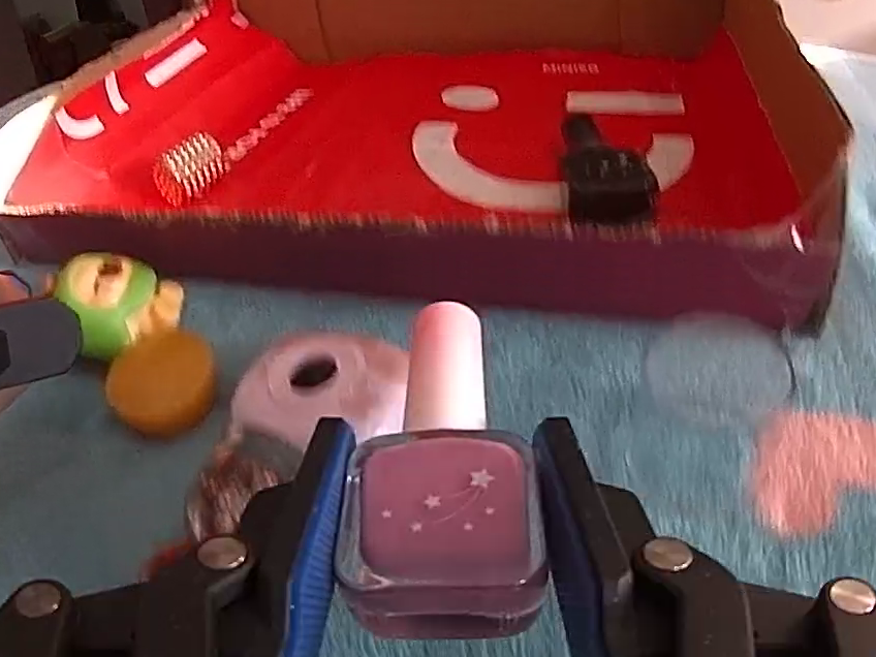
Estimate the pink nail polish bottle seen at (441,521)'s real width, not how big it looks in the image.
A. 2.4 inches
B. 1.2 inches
B
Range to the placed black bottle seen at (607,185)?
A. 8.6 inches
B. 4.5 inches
A
